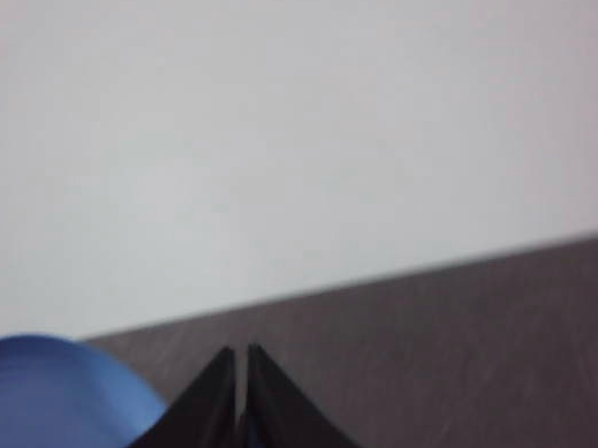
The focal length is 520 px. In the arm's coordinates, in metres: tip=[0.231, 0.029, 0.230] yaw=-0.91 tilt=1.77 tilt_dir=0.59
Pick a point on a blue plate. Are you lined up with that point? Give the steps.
Blue plate: at (22, 424)
Going straight down, the gripper lands: below the picture
Gap right in the picture ≈ -0.171 m
Gap up in the picture ≈ 0.202 m
Picture right, in the arm's axes = (cos(yaw), sin(yaw)) = (cos(-0.91), sin(-0.91)) = (0.614, -0.790)
Picture up, in the arm's axes = (-sin(yaw), cos(yaw)) = (0.790, 0.614)
Move = gap right * picture right + gap up * picture up = -0.171 * (0.614, -0.790) + 0.202 * (0.790, 0.614) = (0.055, 0.259) m
Target = tip + move = (0.231, 0.029) + (0.055, 0.259) = (0.286, 0.288) m
Distance to move = sqrt(0.055^2 + 0.259^2) = 0.265 m
Lined up (within 0.02 m)? 0.265 >= 0.02, so no
